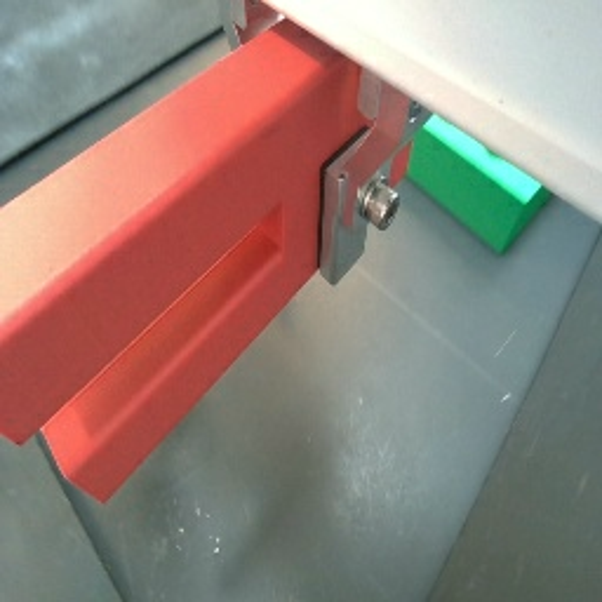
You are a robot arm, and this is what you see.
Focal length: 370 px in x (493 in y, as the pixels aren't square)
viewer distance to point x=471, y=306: 30.7 centimeters
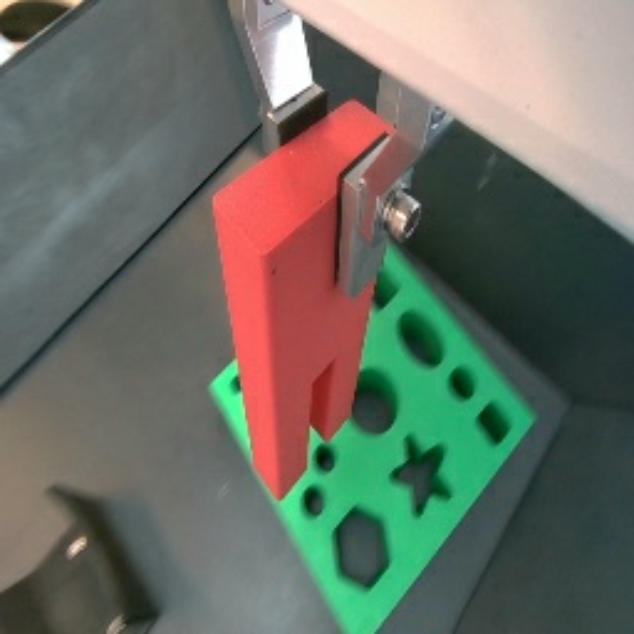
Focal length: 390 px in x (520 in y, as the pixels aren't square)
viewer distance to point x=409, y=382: 38.8 centimeters
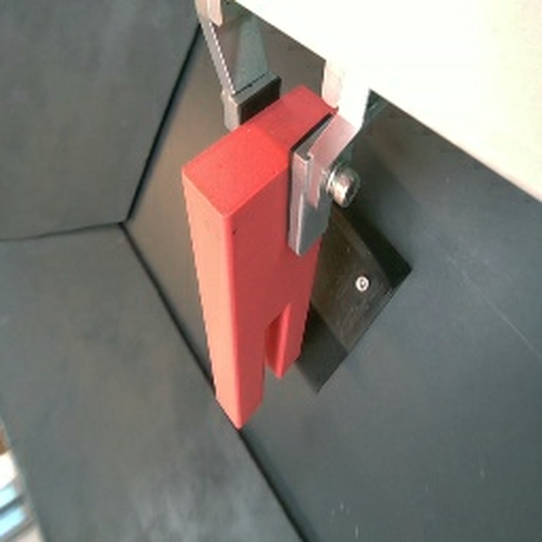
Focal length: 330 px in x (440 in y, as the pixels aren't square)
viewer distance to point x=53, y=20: 34.0 centimeters
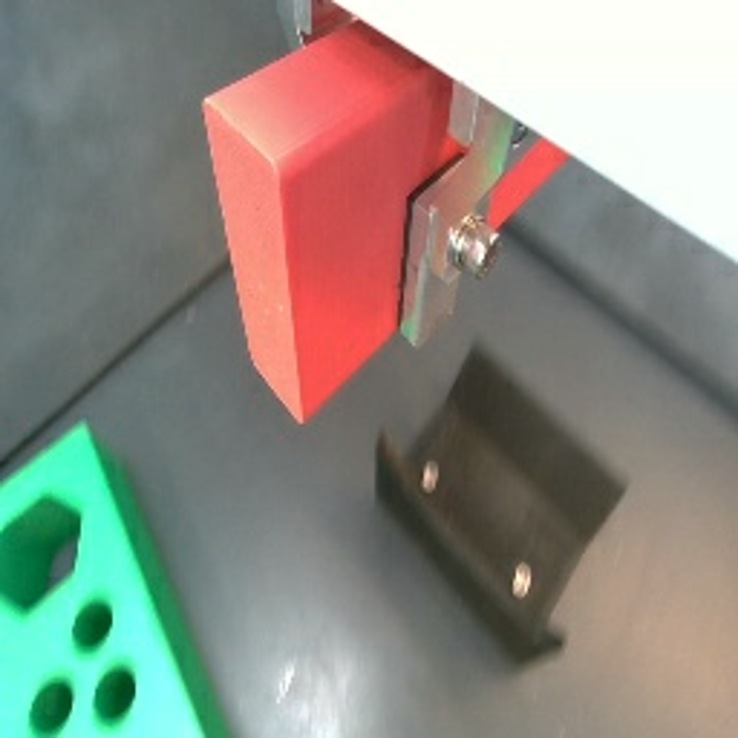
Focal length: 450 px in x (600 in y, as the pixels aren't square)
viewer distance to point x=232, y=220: 10.9 centimeters
